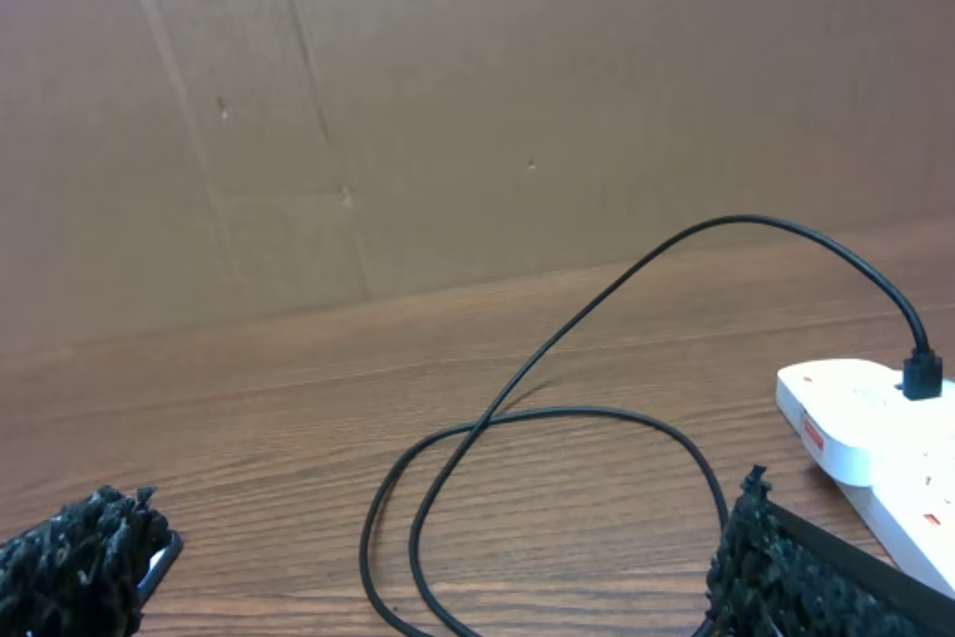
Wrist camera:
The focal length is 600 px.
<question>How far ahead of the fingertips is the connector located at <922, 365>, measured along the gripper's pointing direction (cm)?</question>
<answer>Something like 15.8 cm.</answer>
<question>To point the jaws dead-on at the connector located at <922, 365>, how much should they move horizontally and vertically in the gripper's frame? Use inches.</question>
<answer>Move 8.5 in to the right and 2.5 in down.</answer>
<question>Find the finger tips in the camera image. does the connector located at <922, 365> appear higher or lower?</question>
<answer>In the camera image, the connector located at <922, 365> appears higher than the finger tips.</answer>
